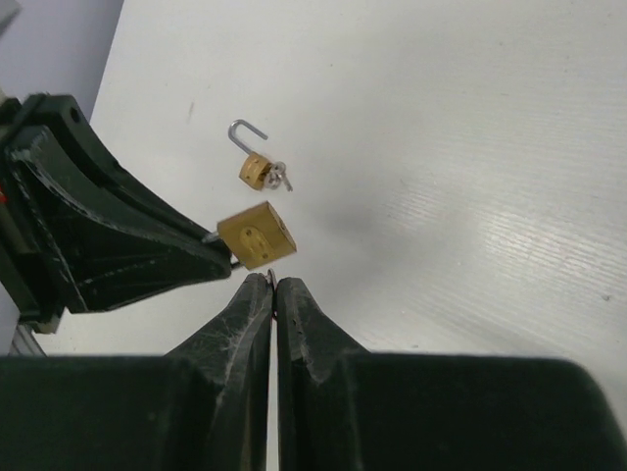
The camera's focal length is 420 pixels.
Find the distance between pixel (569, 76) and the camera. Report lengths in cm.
26.9 cm.
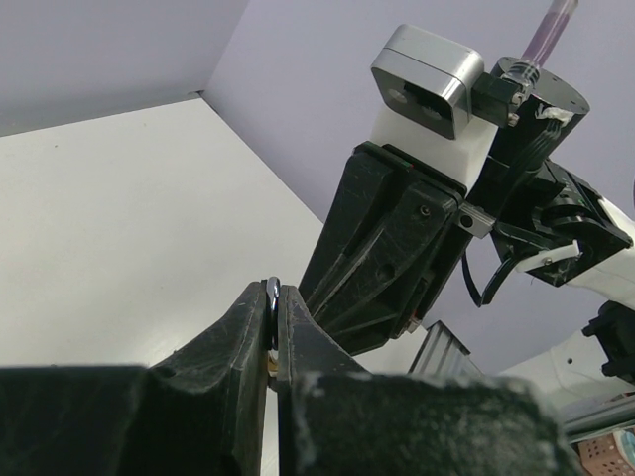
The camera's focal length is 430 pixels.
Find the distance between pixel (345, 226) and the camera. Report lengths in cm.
21.8 cm.
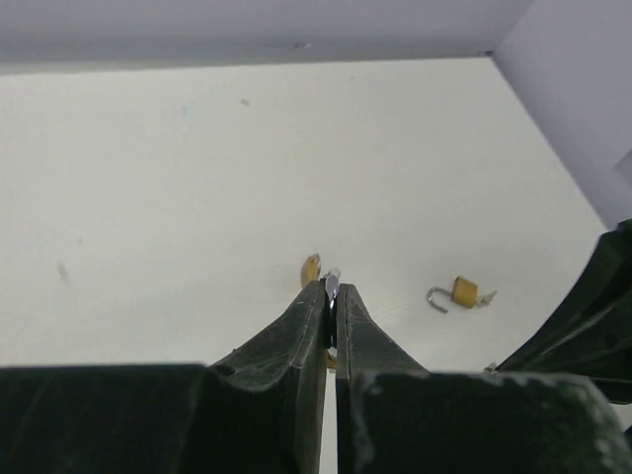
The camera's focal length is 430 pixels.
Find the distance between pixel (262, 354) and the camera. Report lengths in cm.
8.5 cm.
